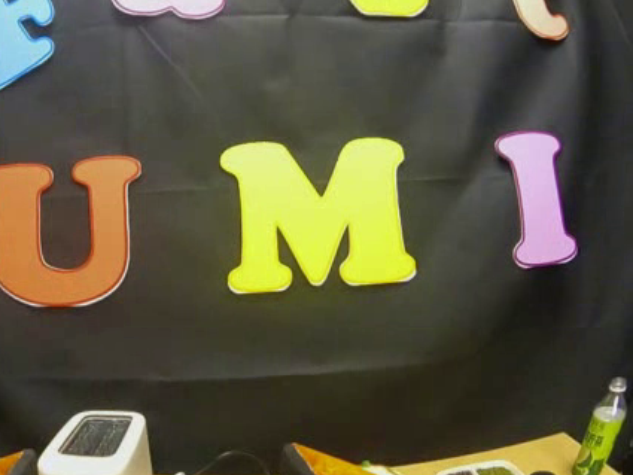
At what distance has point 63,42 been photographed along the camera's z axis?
2.358ft

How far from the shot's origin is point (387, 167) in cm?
84.4

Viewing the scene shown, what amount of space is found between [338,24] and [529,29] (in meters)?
0.48

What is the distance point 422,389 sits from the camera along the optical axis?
0.84m

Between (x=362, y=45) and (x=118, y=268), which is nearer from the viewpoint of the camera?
(x=118, y=268)

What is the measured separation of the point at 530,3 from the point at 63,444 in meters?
1.34

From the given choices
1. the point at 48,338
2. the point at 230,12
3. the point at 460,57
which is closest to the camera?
the point at 48,338

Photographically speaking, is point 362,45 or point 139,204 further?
point 362,45

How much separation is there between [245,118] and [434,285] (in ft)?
1.54

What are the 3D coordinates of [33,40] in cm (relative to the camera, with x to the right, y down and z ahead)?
(-49.6, -43.5, 70.5)

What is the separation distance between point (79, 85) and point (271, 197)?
41.0 cm

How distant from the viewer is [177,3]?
0.77 meters

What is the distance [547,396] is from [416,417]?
0.31 meters

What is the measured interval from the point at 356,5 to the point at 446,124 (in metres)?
0.31

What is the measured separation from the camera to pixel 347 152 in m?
0.83

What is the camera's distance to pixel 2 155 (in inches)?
27.19

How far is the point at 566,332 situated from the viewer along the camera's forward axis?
891 mm

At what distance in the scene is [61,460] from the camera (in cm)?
45.1

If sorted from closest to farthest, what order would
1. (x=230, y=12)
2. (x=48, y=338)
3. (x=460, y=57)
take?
(x=48, y=338)
(x=230, y=12)
(x=460, y=57)

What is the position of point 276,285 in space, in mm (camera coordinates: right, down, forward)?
(-66, 91, 795)

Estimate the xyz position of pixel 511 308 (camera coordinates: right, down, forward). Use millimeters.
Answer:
(392, 148, 874)

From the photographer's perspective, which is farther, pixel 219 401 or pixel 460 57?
pixel 460 57

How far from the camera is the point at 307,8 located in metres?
0.82
